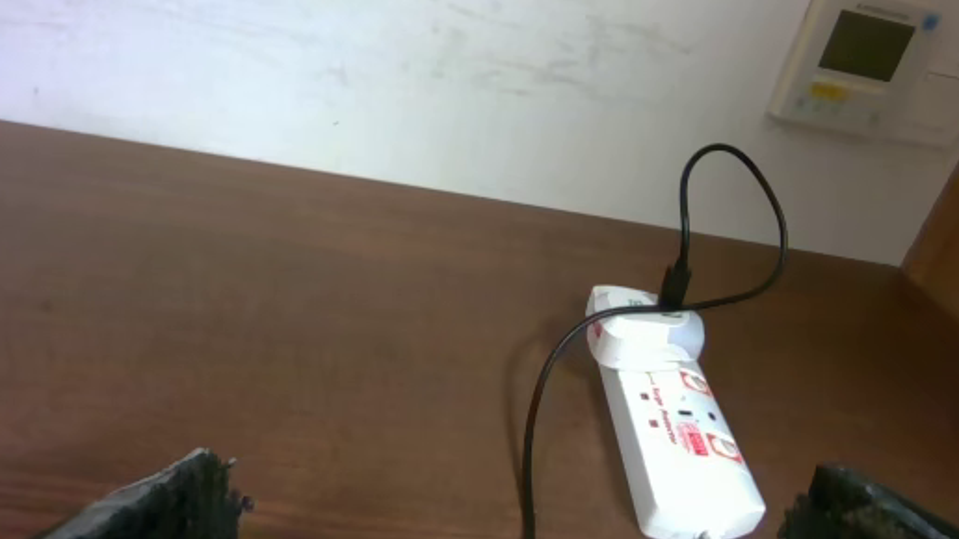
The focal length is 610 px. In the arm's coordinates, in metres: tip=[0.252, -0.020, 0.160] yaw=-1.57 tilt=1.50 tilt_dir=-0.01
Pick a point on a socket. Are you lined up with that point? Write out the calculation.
Socket: at (679, 433)
Going straight down, the gripper lands: below the picture
Gap right in the picture ≈ 0.116 m
Gap up in the picture ≈ 0.182 m
Picture right, in the arm's axes = (cos(yaw), sin(yaw)) = (cos(-1.57), sin(-1.57)) = (0.001, -1.000)
Picture up, in the arm's axes = (-sin(yaw), cos(yaw)) = (1.000, 0.001)
Move = gap right × picture right + gap up × picture up = 0.116 × (0.001, -1.000) + 0.182 × (1.000, 0.001) = (0.182, -0.116) m
Target = tip + move = (0.252, -0.020) + (0.182, -0.116) = (0.434, -0.136) m
Length of the move = √(0.182² + (-0.116)²) = 0.216 m
Lined up (within 0.02 m)? 0.216 ≥ 0.02, so no
